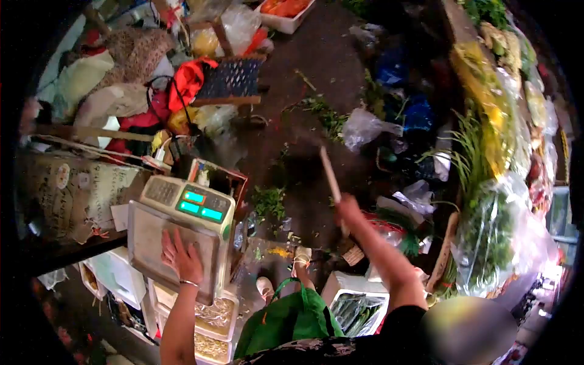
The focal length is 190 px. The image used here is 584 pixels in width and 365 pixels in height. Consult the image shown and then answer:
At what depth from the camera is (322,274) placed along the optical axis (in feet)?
3.399

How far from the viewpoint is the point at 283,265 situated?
1072mm

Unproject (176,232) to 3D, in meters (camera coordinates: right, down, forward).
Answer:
(-0.325, 0.131, 0.406)

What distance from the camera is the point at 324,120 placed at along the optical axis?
1010 mm

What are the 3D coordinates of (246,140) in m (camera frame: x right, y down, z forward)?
(-0.275, -0.225, 0.940)

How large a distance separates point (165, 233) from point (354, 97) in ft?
3.628

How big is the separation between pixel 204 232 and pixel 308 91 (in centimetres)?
93.6

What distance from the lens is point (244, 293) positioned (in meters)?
1.015

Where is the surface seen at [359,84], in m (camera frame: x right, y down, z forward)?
(0.364, -0.600, 0.986)

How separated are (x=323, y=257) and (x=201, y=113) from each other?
3.298ft

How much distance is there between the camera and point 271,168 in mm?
996

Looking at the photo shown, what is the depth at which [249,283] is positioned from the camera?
3.387ft

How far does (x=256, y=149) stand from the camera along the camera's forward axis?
960 millimetres

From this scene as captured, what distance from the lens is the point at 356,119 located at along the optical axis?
96.7cm

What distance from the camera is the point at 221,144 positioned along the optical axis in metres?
0.872

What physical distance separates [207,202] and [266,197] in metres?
0.499
